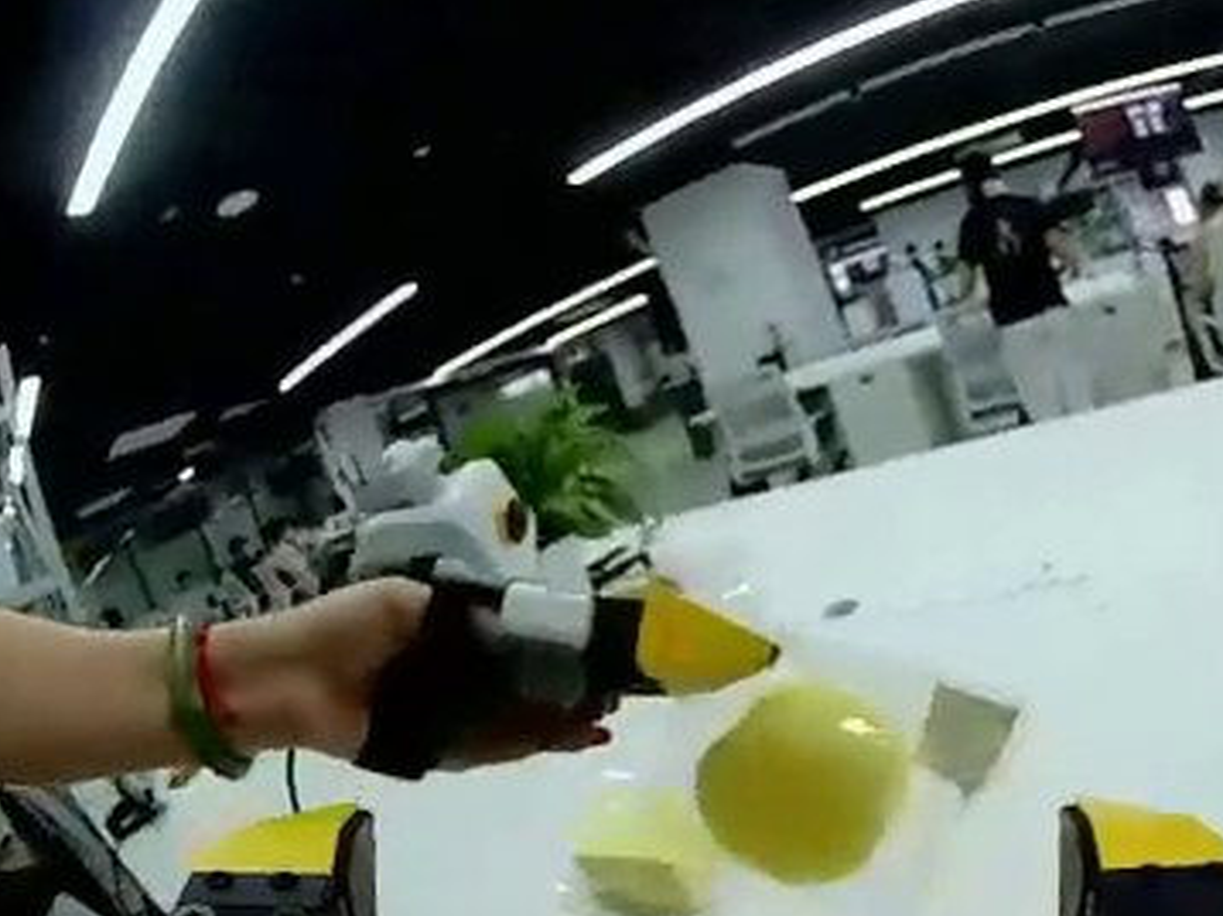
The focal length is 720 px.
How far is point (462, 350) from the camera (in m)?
5.097
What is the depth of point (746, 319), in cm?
538.3
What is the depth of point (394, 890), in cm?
48.1
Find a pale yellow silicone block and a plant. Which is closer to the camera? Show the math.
Pale yellow silicone block: at (647, 856), depth ≈ 38.0 cm
Plant: at (561, 459), depth ≈ 95.8 cm
Compare the depths: 38.0 < 95.8
Closer: pale yellow silicone block
